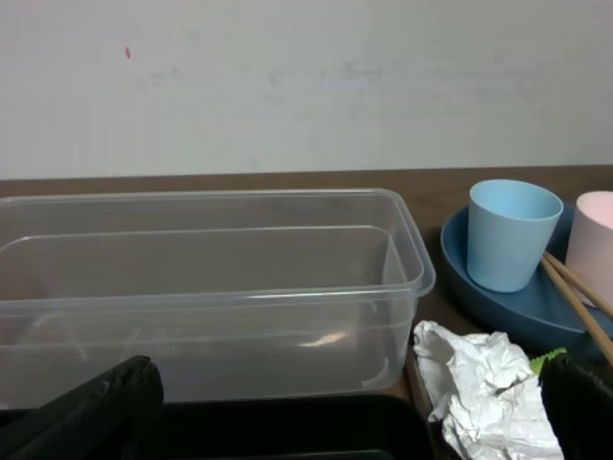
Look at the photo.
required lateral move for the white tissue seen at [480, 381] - Right
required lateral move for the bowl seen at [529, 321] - Right
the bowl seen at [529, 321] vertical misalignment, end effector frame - 0.110 metres down
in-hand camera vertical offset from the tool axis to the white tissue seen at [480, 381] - 0.112 metres down
